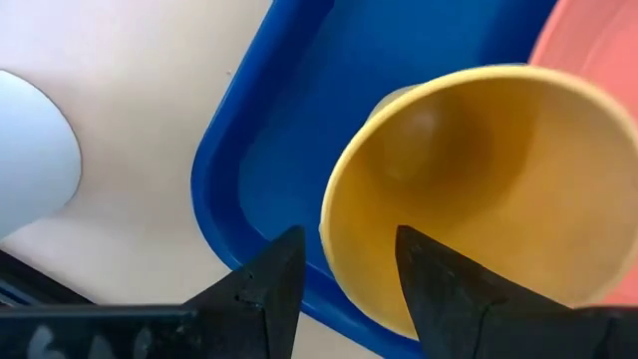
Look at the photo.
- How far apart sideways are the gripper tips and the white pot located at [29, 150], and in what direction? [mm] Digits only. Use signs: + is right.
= -186
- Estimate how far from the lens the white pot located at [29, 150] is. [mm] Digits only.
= 192
